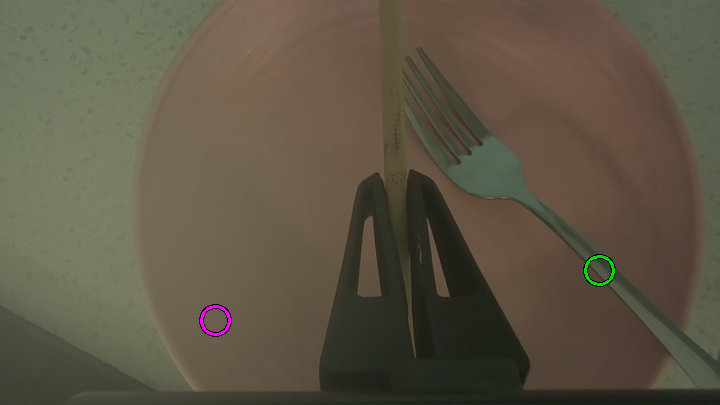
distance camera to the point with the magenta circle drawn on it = 12.2 cm
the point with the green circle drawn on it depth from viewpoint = 12.9 cm
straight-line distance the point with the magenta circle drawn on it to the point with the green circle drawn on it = 13.5 cm
